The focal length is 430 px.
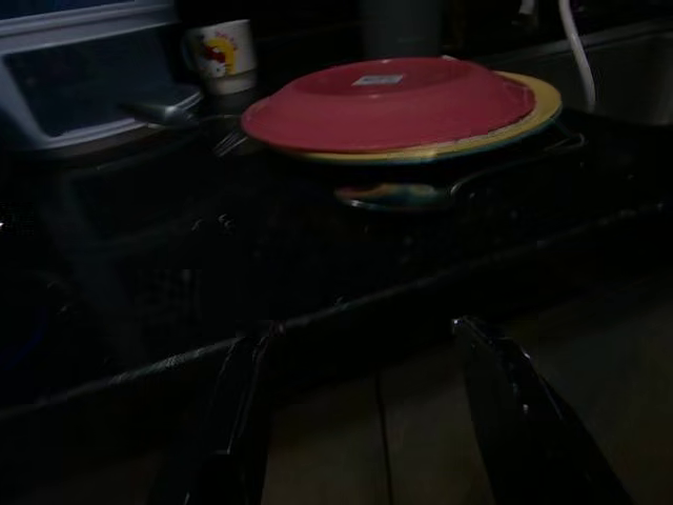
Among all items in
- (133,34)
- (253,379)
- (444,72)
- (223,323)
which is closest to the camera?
(253,379)

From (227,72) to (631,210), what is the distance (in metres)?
0.510

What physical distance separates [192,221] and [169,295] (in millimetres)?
72

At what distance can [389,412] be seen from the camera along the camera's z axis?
0.807ft

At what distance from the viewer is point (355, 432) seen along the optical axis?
0.242m

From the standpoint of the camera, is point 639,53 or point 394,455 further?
point 639,53

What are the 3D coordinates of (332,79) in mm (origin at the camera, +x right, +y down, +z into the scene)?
(-5, -146, 359)

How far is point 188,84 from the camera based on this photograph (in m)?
0.565

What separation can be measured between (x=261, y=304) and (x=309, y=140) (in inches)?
5.04

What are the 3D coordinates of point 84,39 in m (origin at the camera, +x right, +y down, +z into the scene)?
(-0.230, -0.192, 0.384)

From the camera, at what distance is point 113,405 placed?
0.150m

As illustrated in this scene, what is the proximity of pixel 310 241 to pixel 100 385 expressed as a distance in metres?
0.106

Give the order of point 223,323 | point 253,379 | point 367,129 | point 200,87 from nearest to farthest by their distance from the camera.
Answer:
point 253,379
point 223,323
point 367,129
point 200,87

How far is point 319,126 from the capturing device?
27.0 centimetres

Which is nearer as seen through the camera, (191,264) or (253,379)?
(253,379)

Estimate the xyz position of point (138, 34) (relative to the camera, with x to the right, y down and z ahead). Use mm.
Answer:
(-201, -219, 425)

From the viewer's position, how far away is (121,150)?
1.333 feet

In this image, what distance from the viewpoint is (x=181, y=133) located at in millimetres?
431

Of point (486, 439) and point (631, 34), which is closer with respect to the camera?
point (486, 439)

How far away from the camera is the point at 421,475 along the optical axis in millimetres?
290

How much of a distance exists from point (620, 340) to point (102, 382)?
0.990 feet

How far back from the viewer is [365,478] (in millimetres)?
270

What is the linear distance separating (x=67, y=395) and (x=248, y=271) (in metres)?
0.081
